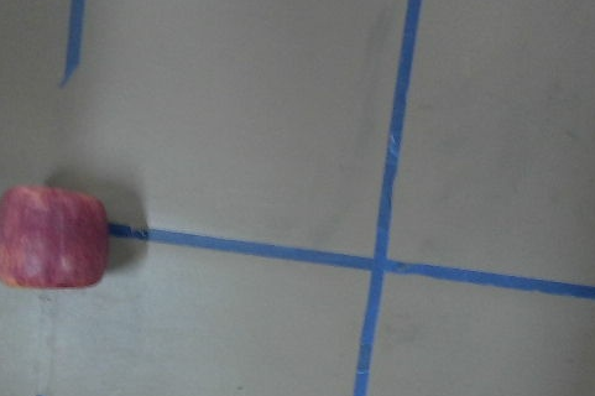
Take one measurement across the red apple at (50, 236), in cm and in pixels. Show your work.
Real span ≈ 6.5 cm
Edge pixels: (47, 287), (53, 188)
Apparent span = sqrt((53 - 47)^2 + (287 - 188)^2) = 99 px
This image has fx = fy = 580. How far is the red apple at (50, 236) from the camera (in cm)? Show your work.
Depth = focal length * real span / apparent span = 580 * 6.5 / 99 = 38.1 cm
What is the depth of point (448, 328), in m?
0.442
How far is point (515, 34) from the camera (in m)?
0.418
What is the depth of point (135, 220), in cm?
43.5
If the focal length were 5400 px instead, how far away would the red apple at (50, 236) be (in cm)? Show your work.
Depth = focal length * real span / apparent span = 5400 * 6.5 / 99 = 354.5 cm
